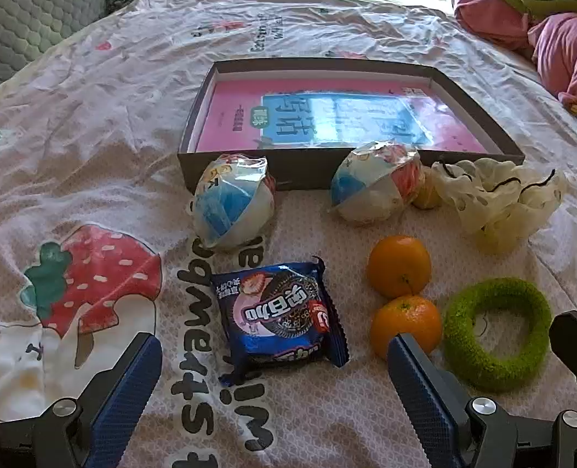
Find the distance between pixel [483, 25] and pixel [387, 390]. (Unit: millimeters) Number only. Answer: 1055
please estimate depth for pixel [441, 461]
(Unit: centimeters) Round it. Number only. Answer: 6
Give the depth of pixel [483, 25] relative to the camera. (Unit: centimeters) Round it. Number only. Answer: 74
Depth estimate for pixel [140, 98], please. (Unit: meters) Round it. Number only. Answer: 0.36
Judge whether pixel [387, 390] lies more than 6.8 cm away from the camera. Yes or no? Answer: Yes
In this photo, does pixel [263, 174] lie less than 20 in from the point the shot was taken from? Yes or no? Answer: Yes
